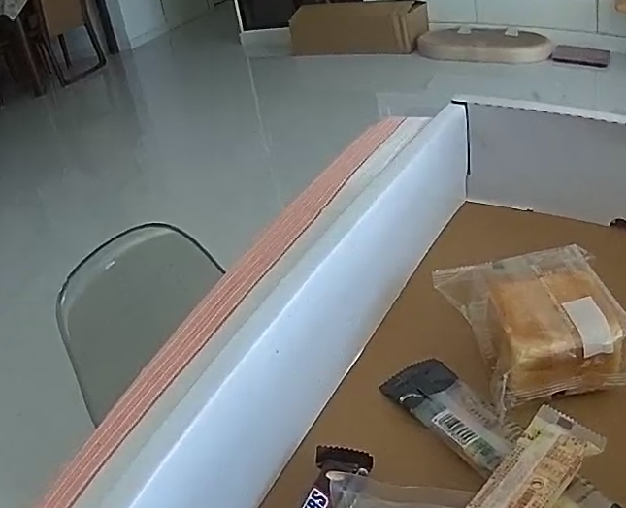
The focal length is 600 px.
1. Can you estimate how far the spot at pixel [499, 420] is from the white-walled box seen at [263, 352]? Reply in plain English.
Looks like 13.9 centimeters.
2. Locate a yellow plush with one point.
I can't answer that: there isn't a yellow plush in the photo.
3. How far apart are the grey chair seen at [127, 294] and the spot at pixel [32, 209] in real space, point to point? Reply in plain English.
That's roughly 164.5 centimeters.
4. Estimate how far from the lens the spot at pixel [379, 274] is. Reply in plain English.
Its depth is about 39.6 centimeters.
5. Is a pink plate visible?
no
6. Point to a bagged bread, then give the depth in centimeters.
[554, 328], 31.5 centimeters
